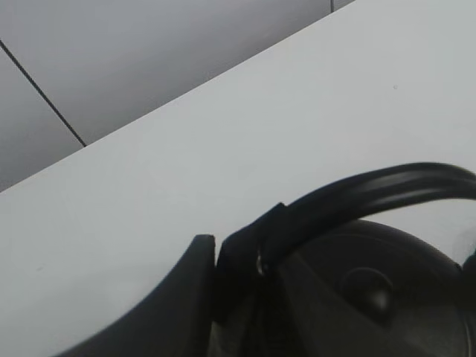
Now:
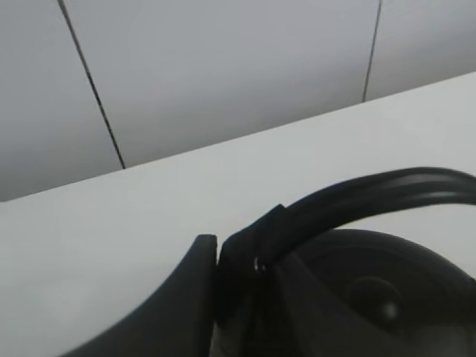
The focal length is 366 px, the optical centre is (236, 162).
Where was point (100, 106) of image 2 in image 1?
[34, 86]
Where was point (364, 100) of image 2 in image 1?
[331, 9]
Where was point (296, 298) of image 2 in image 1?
on the gripper
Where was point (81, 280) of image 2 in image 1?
[55, 278]
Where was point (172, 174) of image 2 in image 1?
[133, 143]
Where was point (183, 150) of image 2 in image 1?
[144, 113]
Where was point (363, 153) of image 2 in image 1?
[336, 70]
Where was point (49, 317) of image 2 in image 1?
[29, 324]
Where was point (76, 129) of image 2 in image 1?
[17, 118]
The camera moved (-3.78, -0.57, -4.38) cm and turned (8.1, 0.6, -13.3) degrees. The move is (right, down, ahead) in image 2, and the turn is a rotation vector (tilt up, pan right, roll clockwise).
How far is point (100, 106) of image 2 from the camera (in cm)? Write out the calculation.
In image 1: (34, 86)
Lens distortion: small
Corrected for the turn = (34, 86) rotated by (-8.1, -0.6, 13.3) degrees = (51, 95)
Disparity in x = 51 - 100 = -49 px
Pixels from centre = 51 - 236 = -185 px
Depth = (focal length * move right - pixels from centre * move ahead) / disparity = (366 * (-3.78) - (-185) * (-4.38)) / (-49) = (-1383.48 - 810.3) / (-49) = -2193.78 / (-49) = 44.8 cm
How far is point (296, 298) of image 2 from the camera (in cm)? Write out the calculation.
In image 1: it moves with the camera, so can't triangulate
Depth by eye: about 7.9 cm
